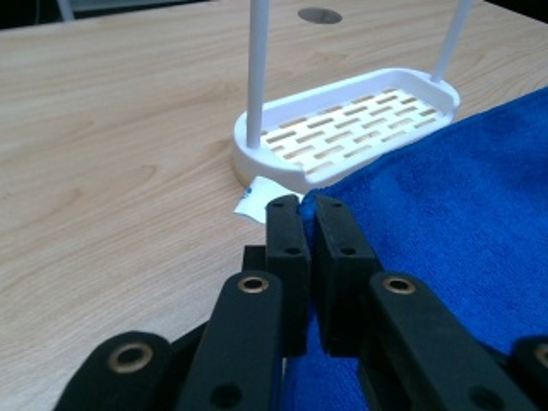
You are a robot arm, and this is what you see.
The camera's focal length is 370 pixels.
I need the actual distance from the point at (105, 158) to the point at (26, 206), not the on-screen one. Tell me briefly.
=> approx 5.1 centimetres
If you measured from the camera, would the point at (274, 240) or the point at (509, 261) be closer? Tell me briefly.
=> The point at (274, 240), it seems.
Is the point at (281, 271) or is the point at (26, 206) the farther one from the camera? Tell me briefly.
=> Looks like the point at (26, 206).
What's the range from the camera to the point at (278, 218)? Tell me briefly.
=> It's 9.9 centimetres away.
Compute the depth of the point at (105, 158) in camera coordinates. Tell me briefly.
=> Roughly 22.2 centimetres.
